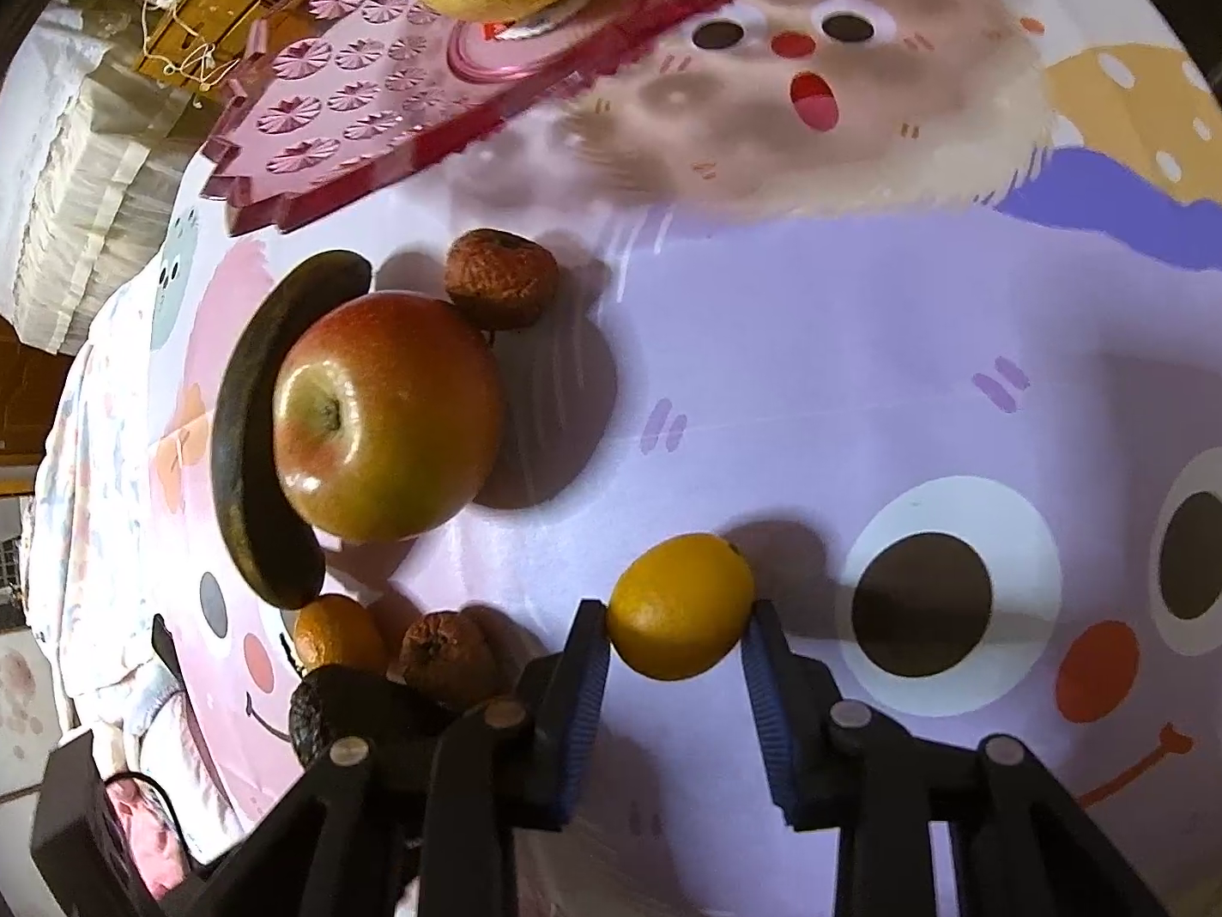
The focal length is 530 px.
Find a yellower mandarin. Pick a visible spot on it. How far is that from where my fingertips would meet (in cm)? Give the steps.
Where the fingertips would meet: pixel (679, 622), depth ≈ 12.9 cm
Yellower mandarin: pixel (680, 606), depth ≈ 10.9 cm
Ahead = object depth − fingertip depth = 10.9 − 12.9 = -2.0 cm
Right of the fingertips ≈ 0.0 cm
Down from the fingertips ≈ -0.9 cm
Distance = √(ahead² + right² + down²) = √((-2.0)² + 0.0² + (-0.9)²) = 2.2 cm
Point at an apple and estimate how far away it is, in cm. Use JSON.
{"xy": [384, 415], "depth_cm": 10.5}
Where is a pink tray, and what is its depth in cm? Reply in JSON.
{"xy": [398, 66], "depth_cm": 15.4}
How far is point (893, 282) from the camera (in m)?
0.125
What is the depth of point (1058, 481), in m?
0.115
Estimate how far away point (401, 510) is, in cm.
11.5
